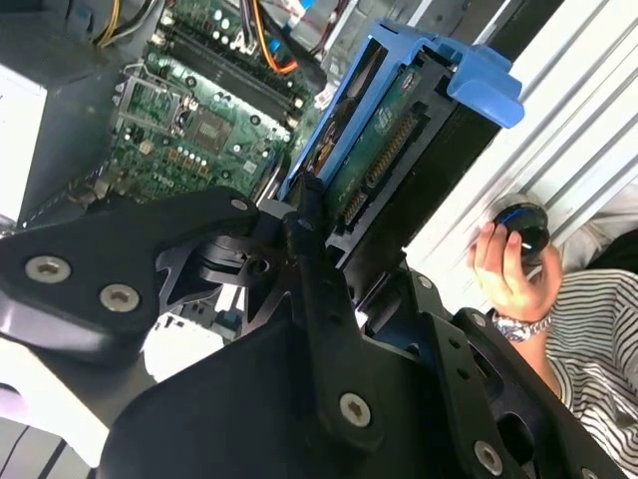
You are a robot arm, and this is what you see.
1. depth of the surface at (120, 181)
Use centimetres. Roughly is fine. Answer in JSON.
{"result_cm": 46}
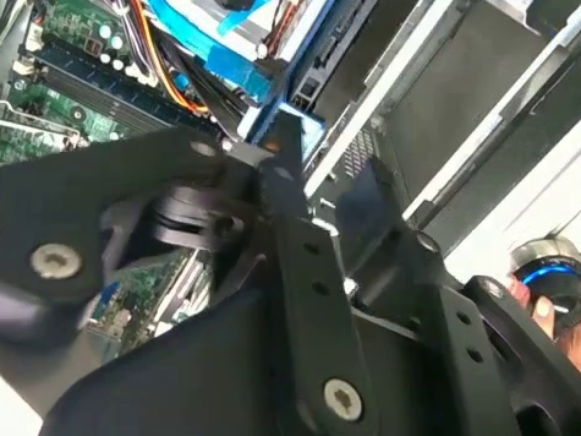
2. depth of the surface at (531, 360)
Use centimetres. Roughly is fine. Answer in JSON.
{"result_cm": 10}
